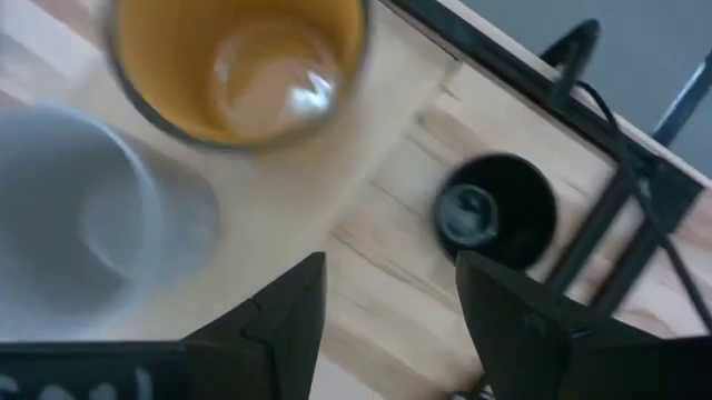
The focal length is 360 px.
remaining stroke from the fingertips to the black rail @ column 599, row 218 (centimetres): 25.8
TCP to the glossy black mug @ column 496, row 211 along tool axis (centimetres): 26.4
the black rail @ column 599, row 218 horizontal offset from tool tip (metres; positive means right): +0.247
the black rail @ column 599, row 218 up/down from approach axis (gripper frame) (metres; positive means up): -0.094
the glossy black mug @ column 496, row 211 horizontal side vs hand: right
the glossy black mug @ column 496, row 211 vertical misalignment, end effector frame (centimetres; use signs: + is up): -8.9
